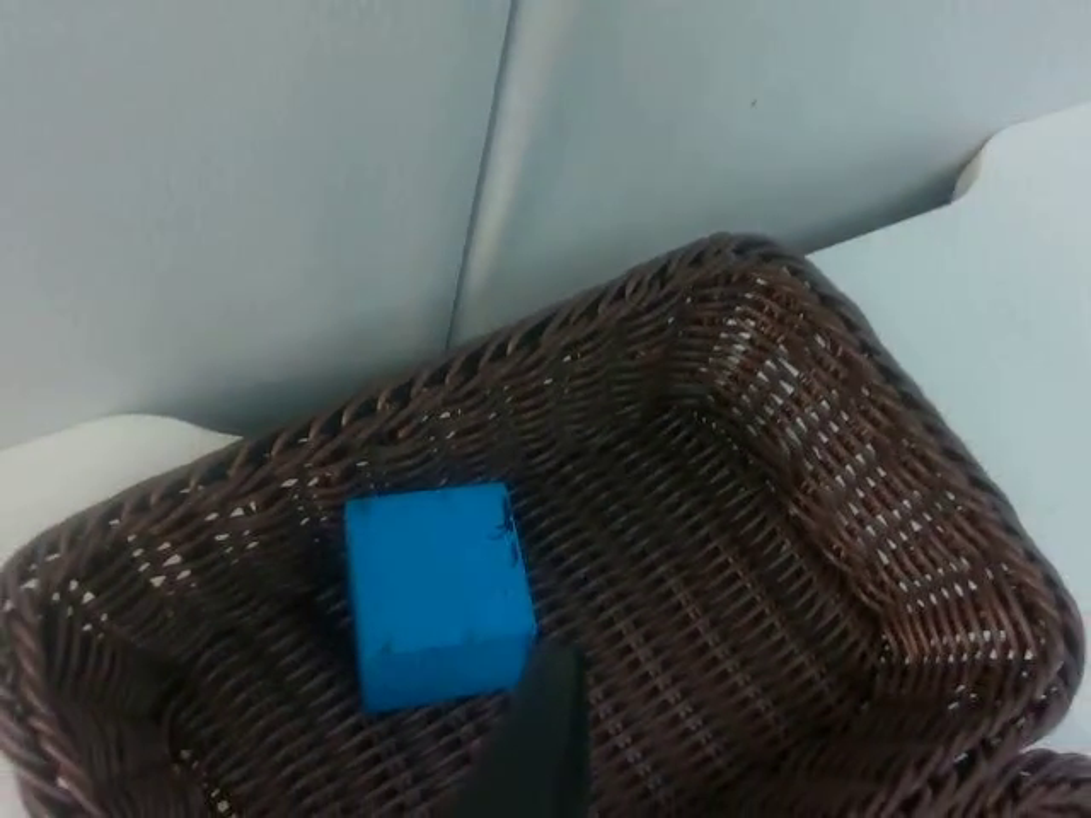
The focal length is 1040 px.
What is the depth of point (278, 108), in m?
0.275
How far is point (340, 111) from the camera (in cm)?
28.8
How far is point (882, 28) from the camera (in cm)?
38.5
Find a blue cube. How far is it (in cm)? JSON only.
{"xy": [437, 575], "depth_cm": 30.2}
